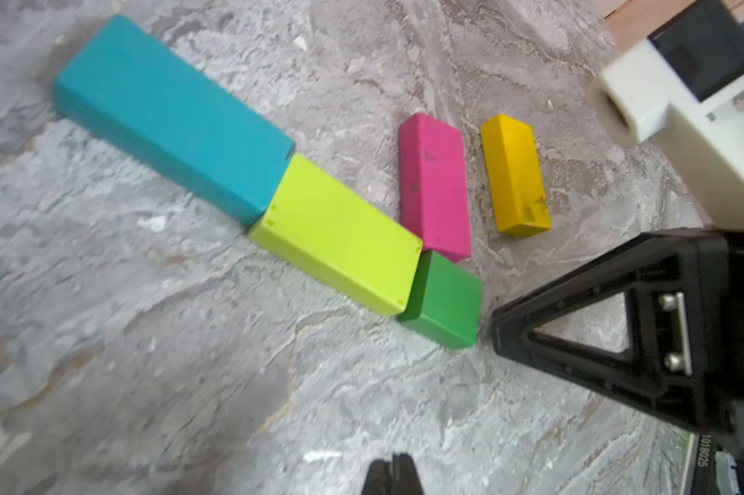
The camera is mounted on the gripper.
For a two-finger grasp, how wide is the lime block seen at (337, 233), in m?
0.031 m.
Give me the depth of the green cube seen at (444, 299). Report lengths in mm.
161 mm.
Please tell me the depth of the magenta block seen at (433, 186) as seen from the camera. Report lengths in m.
0.175 m.
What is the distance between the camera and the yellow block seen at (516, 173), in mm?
214 mm.
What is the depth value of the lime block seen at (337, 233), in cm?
13.8 cm.
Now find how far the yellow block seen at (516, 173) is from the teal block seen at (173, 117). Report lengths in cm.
16.1 cm.
